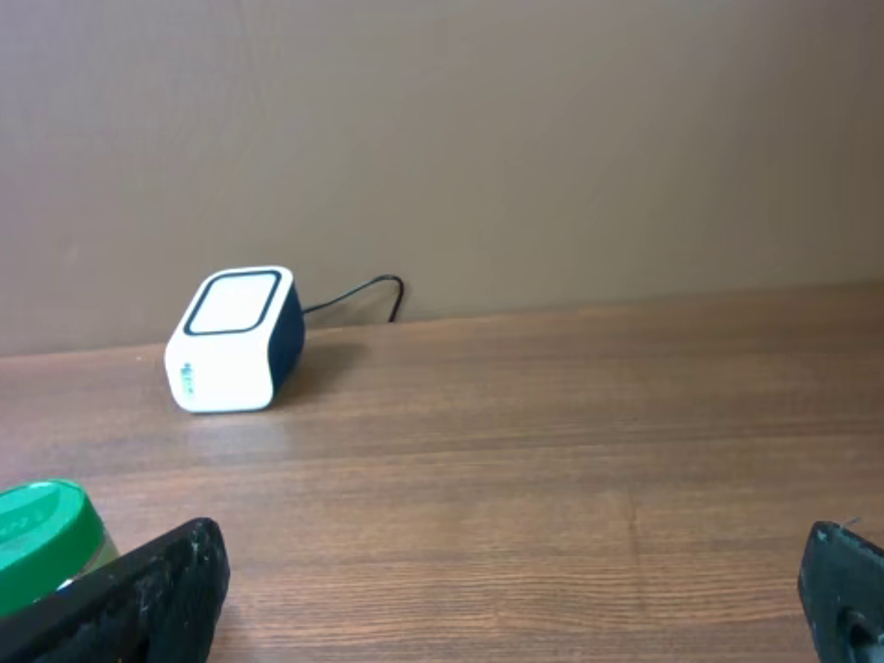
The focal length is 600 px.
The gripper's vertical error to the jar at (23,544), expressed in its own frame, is 11.7 cm down.
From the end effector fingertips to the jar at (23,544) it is 26.8 cm.
